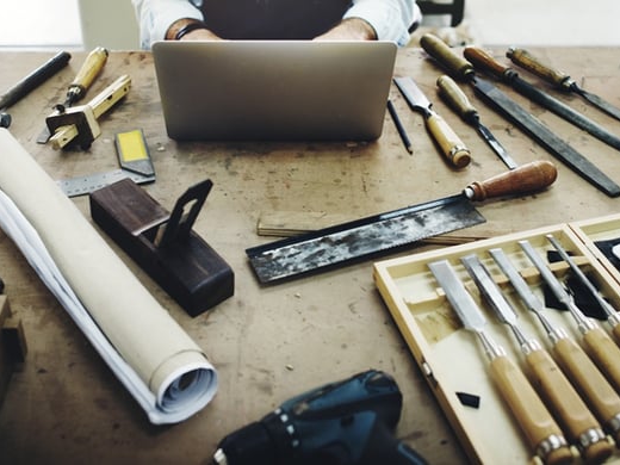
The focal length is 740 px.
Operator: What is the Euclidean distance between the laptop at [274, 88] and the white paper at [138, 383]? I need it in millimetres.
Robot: About 478 millimetres
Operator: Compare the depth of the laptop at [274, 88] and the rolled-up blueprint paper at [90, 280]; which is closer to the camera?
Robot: The rolled-up blueprint paper
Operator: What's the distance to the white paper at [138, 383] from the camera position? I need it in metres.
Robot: About 0.756 metres
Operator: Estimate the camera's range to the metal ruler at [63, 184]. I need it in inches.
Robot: About 40.0 inches
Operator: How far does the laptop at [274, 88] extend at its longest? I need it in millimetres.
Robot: About 323 millimetres
